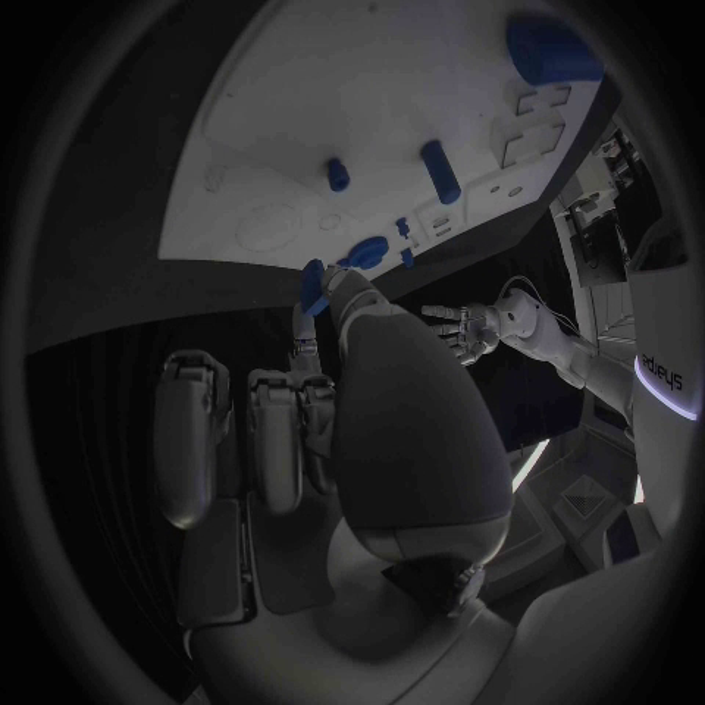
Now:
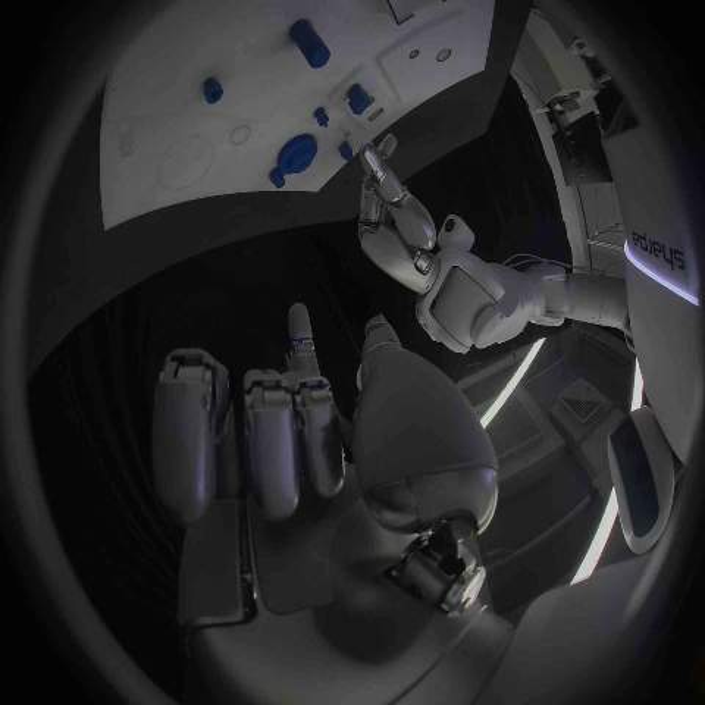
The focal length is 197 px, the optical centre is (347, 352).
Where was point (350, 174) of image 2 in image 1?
[398, 272]
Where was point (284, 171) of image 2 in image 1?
[352, 263]
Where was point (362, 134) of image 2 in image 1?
[425, 245]
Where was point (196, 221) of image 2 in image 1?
[254, 283]
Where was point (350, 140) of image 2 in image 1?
[415, 249]
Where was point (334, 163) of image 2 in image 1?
[391, 263]
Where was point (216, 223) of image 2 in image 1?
[271, 290]
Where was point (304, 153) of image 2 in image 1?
[376, 254]
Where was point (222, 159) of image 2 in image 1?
[304, 238]
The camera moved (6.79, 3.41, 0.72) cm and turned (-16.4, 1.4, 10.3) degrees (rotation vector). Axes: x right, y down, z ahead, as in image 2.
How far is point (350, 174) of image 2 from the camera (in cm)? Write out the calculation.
In image 1: (398, 272)
Lens distortion: too large to triangulate
Depth by eye: about 39.0 cm
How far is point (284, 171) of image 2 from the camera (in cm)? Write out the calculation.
In image 1: (352, 263)
Lens distortion: too large to triangulate
Depth by eye: about 22.9 cm
